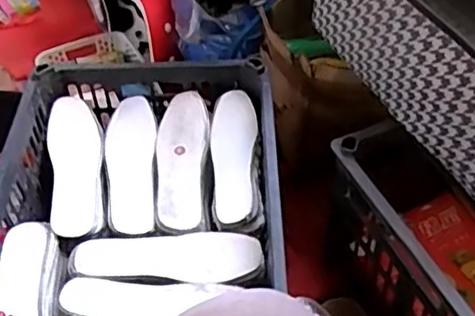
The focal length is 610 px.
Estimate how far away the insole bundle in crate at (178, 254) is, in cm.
72.8
